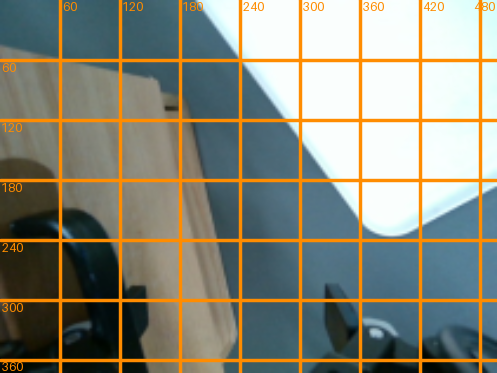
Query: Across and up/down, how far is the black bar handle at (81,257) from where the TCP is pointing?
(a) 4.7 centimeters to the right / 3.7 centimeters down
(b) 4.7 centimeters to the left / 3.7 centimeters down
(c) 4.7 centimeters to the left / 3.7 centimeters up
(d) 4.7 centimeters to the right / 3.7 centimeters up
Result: (c) 4.7 centimeters to the left / 3.7 centimeters up
